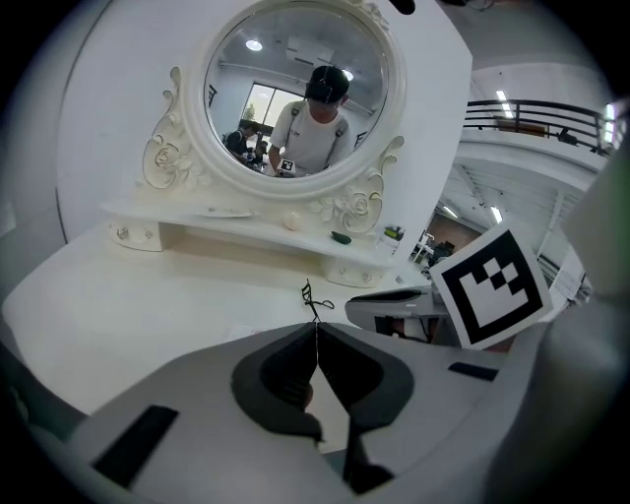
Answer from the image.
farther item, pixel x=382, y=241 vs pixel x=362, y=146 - Pixel x=382, y=241
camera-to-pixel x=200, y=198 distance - 29.4 cm
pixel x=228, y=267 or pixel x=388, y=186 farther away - Pixel x=388, y=186
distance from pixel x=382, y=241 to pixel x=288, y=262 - 30.7 cm
